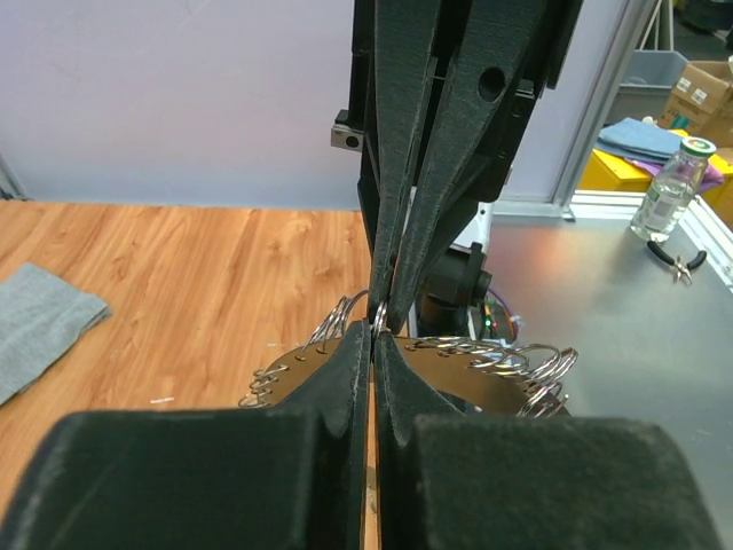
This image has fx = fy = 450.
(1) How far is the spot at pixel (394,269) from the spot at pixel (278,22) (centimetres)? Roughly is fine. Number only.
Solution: 62
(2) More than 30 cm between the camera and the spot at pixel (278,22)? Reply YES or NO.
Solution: YES
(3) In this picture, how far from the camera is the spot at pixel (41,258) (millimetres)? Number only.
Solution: 678
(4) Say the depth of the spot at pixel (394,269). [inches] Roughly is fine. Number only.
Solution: 6
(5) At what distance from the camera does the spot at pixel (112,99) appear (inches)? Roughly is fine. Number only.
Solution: 28
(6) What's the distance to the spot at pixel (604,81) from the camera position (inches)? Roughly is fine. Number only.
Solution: 26
